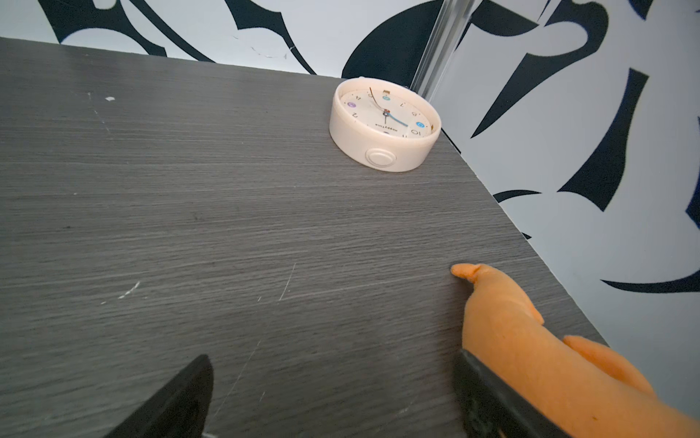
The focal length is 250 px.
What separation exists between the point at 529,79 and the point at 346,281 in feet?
1.037

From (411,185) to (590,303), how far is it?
0.212 m

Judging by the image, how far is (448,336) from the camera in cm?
16.3

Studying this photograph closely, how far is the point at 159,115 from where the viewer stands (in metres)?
0.246

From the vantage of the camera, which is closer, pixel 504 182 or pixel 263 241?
pixel 263 241

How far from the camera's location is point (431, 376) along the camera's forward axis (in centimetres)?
14.4

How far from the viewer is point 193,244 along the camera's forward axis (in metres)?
0.167

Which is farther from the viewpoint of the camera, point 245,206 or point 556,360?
point 245,206

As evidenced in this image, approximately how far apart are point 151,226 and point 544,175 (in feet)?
1.265

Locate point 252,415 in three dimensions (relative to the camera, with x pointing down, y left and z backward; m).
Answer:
(0.088, 0.043, -0.119)

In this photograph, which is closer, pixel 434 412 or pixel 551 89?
pixel 434 412

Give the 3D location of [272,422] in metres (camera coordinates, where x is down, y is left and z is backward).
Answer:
(0.092, 0.034, -0.119)

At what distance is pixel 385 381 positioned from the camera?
0.455 ft

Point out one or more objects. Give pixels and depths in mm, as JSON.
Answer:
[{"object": "orange plush toy", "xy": [504, 322], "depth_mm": 129}]

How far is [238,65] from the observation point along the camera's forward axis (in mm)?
352

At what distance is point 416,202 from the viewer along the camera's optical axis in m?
0.247

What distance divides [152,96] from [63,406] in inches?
10.56

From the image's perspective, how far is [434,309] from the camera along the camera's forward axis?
0.174 m
